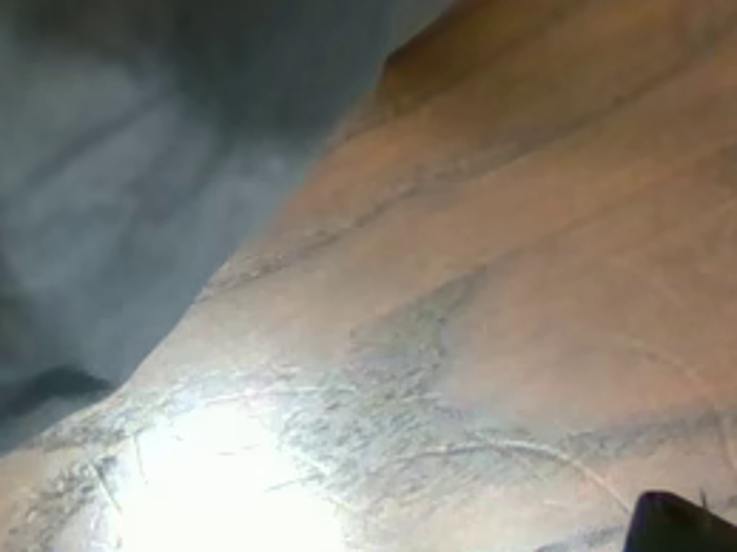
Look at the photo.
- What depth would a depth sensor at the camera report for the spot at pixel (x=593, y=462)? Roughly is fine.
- The camera is separated from the spot at pixel (x=593, y=462) by 18 cm.
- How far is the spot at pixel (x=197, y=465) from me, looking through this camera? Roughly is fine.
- In this image, the depth of the spot at pixel (x=197, y=465) is roughly 18 cm.
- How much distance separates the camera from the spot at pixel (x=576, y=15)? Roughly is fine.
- In this image, the depth of the spot at pixel (x=576, y=15) is roughly 16 cm.
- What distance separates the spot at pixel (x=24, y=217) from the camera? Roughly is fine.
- The distance between the lens and the spot at pixel (x=24, y=217) is 16 cm.
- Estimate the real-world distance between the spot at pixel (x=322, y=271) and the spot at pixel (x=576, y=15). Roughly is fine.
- The spot at pixel (x=322, y=271) and the spot at pixel (x=576, y=15) sit about 6 cm from each other.
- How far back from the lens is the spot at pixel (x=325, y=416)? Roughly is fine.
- In this image, the depth of the spot at pixel (x=325, y=416) is roughly 18 cm.
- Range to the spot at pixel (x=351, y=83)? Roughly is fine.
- The spot at pixel (x=351, y=83) sits 16 cm from the camera.
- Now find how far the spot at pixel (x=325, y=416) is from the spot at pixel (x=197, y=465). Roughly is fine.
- The spot at pixel (x=197, y=465) and the spot at pixel (x=325, y=416) sit about 3 cm from each other.
